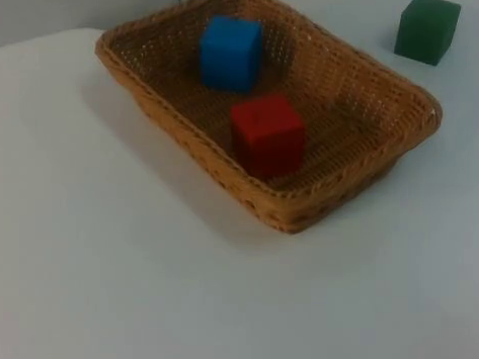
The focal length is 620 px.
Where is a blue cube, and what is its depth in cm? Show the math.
Pixel: (231, 52)
Opposite edges: (224, 91), (236, 18)
Size in the image = √((236 − 224)² + (91 − 18)²) = 74 px
True size ≈ 7.0 cm
Depth = focal length × true size ÷ size in the image = 620 × 7.0 ÷ 74 = 58.6 cm
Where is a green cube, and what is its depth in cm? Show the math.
Pixel: (427, 27)
Opposite edges: (400, 22), (452, 36)
Size in the image = √((452 − 400)² + (36 − 22)²) = 54 px
True size ≈ 5.9 cm
Depth = focal length × true size ÷ size in the image = 620 × 5.9 ÷ 54 = 67.7 cm
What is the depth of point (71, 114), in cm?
61.8
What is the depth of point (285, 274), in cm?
49.2
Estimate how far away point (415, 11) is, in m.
0.656
